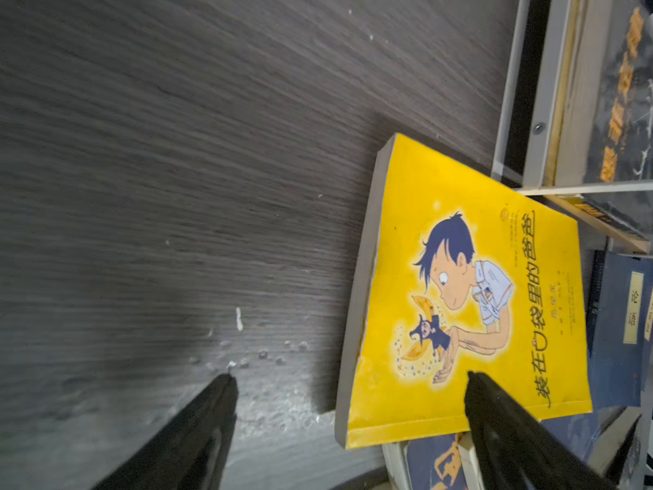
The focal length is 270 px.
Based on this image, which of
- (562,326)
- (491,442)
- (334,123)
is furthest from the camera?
(562,326)

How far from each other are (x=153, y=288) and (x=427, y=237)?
130 mm

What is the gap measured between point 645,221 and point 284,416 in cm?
35.6

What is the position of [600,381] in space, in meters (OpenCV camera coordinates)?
(0.342, 0.159, 0.318)

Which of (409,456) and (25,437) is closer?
(25,437)

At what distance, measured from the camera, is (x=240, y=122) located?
0.371ft

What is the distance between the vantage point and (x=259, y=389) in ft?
0.422

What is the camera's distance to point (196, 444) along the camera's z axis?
6.9 cm

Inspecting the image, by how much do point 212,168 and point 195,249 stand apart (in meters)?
0.030

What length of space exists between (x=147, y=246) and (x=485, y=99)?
0.219m

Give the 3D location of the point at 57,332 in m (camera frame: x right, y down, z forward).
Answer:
(-0.084, 0.026, 0.095)

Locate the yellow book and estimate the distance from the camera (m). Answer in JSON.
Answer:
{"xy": [457, 297], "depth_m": 0.165}

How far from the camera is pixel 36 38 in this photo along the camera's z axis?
0.282 ft

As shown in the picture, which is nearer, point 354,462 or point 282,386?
point 282,386

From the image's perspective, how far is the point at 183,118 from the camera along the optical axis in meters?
0.104

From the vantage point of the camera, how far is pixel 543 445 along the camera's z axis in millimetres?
63

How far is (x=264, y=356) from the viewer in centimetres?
12.8

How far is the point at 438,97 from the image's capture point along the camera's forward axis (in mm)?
165
